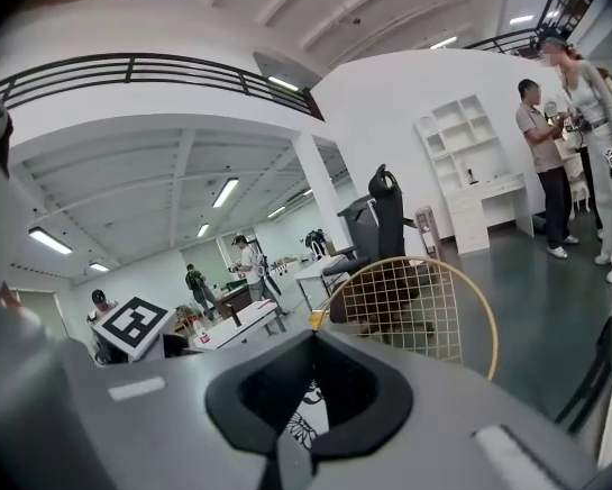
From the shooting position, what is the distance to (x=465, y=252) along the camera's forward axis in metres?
1.521

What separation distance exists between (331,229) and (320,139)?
5.281ft

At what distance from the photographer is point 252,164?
3110 millimetres

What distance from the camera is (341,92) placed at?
2.403 m

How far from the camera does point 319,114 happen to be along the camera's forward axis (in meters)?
2.851

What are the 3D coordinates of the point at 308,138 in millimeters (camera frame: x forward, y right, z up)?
(2284, 19, 1570)

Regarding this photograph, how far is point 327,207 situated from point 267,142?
154.3 centimetres

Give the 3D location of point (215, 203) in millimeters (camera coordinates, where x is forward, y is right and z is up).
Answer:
(3331, -1921, 867)

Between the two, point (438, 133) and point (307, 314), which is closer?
point (438, 133)

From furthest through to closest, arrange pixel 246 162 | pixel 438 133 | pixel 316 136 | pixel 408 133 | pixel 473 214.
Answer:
1. pixel 246 162
2. pixel 316 136
3. pixel 408 133
4. pixel 438 133
5. pixel 473 214

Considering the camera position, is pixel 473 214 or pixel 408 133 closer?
pixel 473 214

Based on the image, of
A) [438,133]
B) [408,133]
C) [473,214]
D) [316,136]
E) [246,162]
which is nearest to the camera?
[473,214]

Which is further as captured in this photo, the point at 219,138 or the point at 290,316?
the point at 290,316

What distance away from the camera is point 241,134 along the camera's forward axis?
83.68 inches

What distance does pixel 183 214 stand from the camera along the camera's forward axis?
3.695 metres

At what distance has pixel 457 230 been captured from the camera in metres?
1.538

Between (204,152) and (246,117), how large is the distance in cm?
96.1

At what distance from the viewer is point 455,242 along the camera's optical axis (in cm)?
191.7

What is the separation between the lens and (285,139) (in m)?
2.688

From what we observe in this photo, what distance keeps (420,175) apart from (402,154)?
1.377 ft

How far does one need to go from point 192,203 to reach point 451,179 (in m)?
4.832

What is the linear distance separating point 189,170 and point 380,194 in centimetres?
284.8

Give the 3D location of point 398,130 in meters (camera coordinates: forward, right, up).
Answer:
(2.058, 1.347, 1.716)
